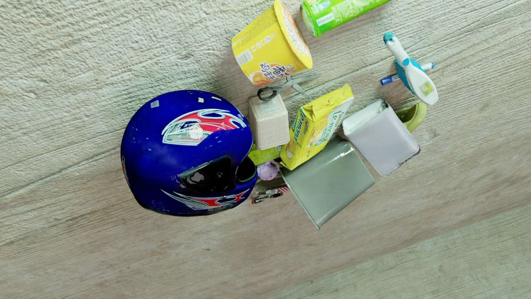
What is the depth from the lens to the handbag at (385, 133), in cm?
109.9
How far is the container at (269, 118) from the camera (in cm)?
93.5
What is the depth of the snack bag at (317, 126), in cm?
100.0
